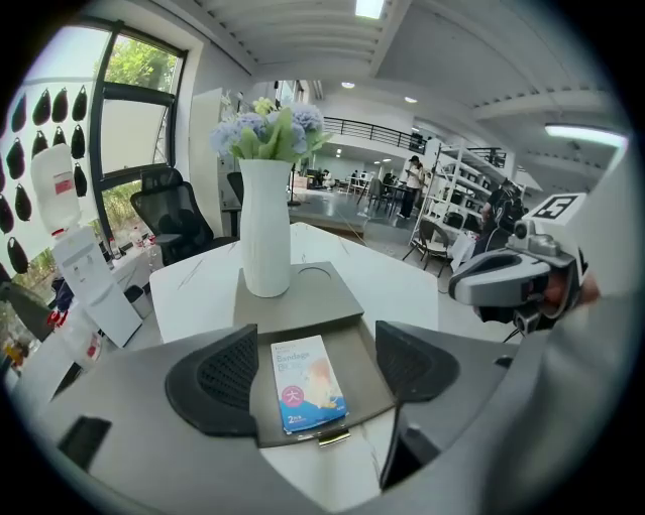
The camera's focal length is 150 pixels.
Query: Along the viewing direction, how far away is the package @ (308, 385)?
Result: 7.2 inches
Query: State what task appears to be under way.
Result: Handling a small box in a gray case.
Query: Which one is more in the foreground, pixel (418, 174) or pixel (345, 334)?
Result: pixel (345, 334)
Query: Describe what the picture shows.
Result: A wide-angle view shows gripper jaws over an open gray case holding a small blue and white box, on a white table with a vase of flowers in a large, bright room.
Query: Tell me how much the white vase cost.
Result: Can't tell from the photo.
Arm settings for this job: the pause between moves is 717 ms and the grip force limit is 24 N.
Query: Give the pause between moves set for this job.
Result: 717 ms
